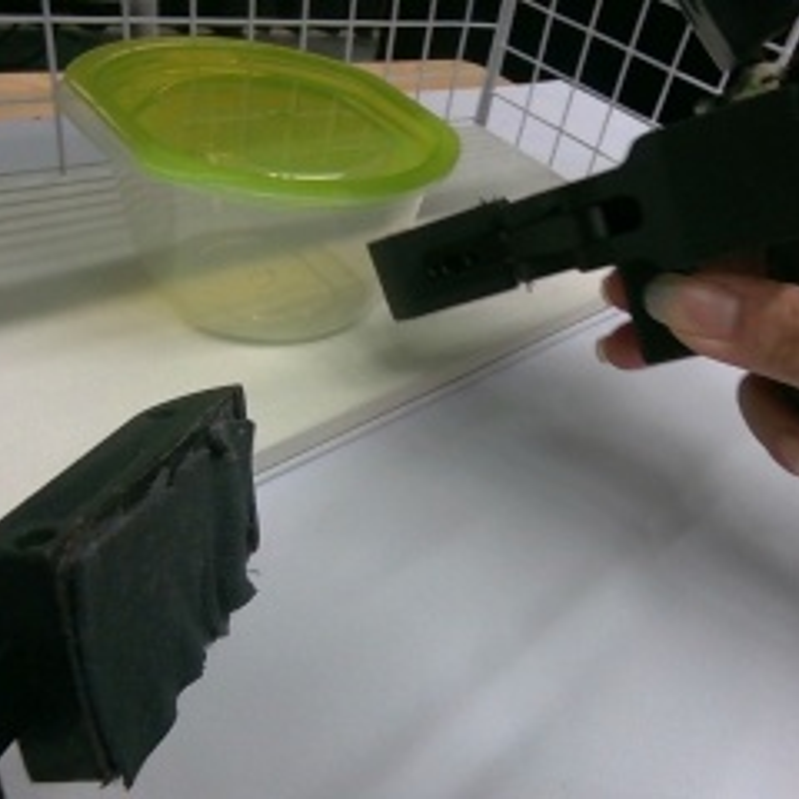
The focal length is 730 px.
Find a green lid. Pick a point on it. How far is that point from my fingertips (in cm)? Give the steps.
Where the fingertips would meet: pixel (567, 448), depth ≈ 11.4 cm
Green lid: pixel (244, 118), depth ≈ 23.6 cm
Forward = object depth − fingertip depth = 23.6 − 11.4 = 12.2 cm
Right of the fingertips ≈ -9.5 cm
Down from the fingertips ≈ -10.0 cm
Total distance = √(forward² + right² + down²) = √(12.2² + (-9.5)² + (-10.0)²) = 18.4 cm
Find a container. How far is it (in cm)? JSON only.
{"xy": [234, 201], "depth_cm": 17.9}
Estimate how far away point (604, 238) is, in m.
0.161
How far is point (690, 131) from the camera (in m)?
0.144
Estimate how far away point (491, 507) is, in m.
0.221
